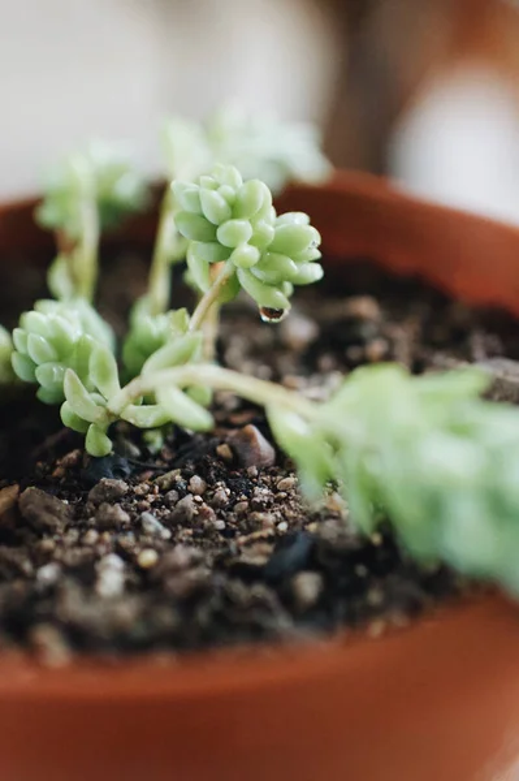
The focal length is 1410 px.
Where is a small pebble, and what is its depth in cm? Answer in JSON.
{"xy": [43, 510], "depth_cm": 22.3}
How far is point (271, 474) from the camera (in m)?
0.238
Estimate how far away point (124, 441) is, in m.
0.242
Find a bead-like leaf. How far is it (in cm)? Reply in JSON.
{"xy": [104, 371], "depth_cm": 22.3}
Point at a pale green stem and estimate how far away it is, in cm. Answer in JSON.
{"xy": [216, 384], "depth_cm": 20.3}
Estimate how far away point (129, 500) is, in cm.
23.0
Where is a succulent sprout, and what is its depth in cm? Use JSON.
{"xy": [246, 147], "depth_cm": 28.8}
